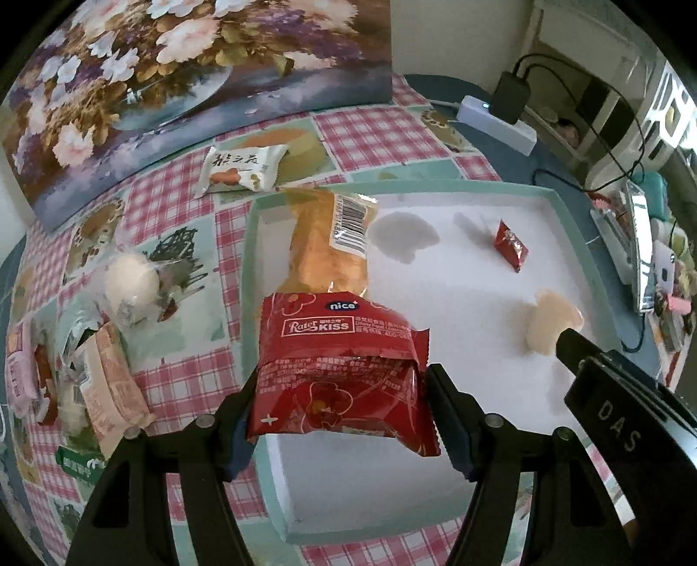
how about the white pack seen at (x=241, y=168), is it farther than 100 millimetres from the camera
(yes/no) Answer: Yes
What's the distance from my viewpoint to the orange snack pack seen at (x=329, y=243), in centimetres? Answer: 14.4
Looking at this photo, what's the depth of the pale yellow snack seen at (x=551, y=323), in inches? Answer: 5.7
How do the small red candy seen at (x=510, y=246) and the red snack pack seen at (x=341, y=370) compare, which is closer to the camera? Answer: red snack pack
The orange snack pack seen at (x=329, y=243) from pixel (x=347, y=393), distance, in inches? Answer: 3.4
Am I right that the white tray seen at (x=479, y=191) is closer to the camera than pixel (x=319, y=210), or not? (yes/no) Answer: No
